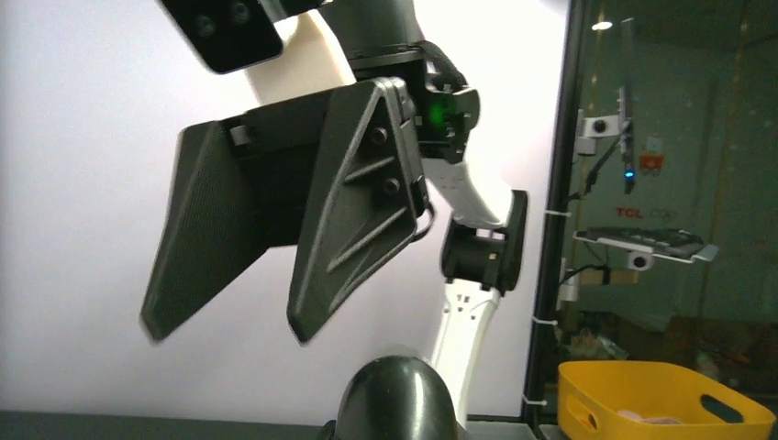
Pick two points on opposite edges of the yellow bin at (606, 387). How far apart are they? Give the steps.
True size ≈ 32.5 cm
Edge pixels: (559, 400), (751, 400)
Size in pixels = 751 - 559 = 192 px
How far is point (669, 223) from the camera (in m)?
2.662
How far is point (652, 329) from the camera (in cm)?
274.3
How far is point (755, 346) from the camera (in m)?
2.772
